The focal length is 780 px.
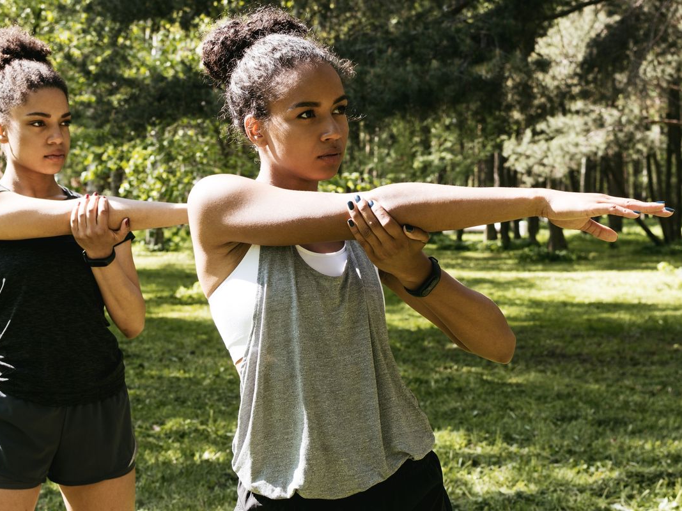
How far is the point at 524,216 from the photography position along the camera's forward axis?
1481mm

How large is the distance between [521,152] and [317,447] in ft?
58.8

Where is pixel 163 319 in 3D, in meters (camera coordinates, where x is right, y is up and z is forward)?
(-2.40, -0.87, 10.52)

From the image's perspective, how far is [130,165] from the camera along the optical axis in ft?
30.5

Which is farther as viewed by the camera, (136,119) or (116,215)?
(136,119)

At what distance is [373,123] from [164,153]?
3.59 m

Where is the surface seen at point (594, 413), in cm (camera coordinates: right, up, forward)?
(189, -118, 588)

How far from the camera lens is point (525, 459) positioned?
15.9ft

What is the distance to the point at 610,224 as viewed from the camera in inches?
1134

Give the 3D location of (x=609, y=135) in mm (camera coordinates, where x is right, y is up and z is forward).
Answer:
(5230, 2348, 15386)

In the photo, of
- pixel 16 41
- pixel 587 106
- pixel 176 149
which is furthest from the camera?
pixel 587 106

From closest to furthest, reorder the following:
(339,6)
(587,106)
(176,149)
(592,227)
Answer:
(592,227) → (339,6) → (176,149) → (587,106)

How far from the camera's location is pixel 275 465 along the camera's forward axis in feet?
5.35

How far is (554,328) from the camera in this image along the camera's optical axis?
9.77m

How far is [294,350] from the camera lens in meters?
1.60

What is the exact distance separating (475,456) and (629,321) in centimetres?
589

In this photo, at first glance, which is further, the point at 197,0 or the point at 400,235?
the point at 197,0

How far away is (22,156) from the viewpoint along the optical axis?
2.40 m

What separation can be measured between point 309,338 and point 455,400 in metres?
4.99

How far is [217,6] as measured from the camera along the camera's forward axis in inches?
297

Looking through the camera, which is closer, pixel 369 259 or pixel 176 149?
pixel 369 259

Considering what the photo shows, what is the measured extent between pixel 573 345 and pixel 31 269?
290 inches

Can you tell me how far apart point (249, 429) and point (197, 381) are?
18.5 ft
